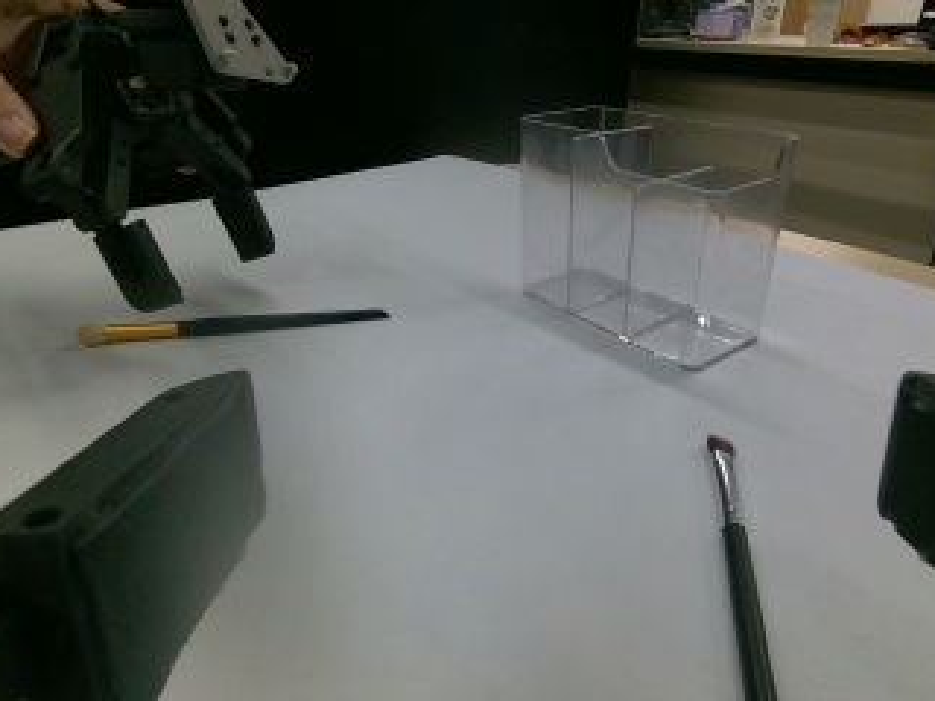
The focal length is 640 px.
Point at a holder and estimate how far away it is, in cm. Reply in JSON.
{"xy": [650, 188], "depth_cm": 27.5}
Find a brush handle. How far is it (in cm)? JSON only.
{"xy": [746, 603], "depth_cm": 17.3}
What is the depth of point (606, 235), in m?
0.306
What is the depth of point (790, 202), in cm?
151.7
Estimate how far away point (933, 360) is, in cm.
30.0
